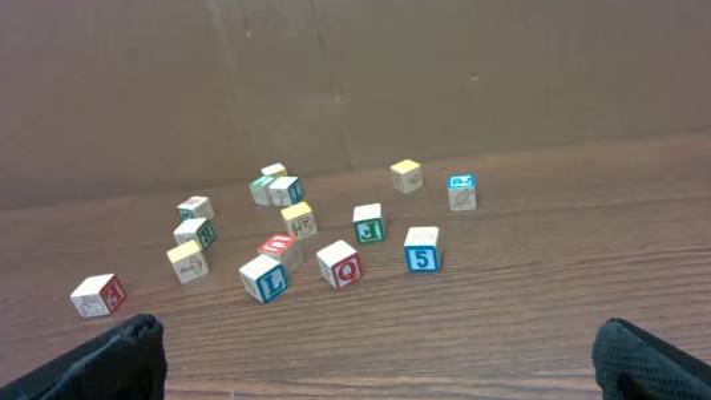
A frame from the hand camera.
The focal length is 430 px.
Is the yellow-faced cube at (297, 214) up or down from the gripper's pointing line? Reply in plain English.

In the tool frame, the vertical direction toward the yellow-faced cube at (297, 214) is down.

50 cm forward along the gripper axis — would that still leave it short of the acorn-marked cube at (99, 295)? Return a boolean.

false

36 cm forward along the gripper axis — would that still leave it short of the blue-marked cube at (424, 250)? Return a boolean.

false

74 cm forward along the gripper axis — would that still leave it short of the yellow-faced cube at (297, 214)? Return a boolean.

false

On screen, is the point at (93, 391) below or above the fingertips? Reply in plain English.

The point at (93, 391) appears below the fingertips in the 2D image.

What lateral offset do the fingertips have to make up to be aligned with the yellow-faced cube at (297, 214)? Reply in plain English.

For the yellow-faced cube at (297, 214): 10.7 cm to the left.

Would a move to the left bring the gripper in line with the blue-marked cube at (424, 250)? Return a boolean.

false

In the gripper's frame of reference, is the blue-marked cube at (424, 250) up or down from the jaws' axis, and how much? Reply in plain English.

For the arm to point straight at the blue-marked cube at (424, 250), its up/down shift in gripper coordinates is 15.0 cm down.

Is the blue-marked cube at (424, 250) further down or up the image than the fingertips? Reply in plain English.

In the image, the blue-marked cube at (424, 250) appears further up.

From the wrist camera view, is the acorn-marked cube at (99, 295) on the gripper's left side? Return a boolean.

true

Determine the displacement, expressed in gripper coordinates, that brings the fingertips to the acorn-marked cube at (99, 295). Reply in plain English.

The hand-frame displacement from the fingertips to the acorn-marked cube at (99, 295) is 28.8 cm to the left, 20.5 cm down and 26.2 cm forward.

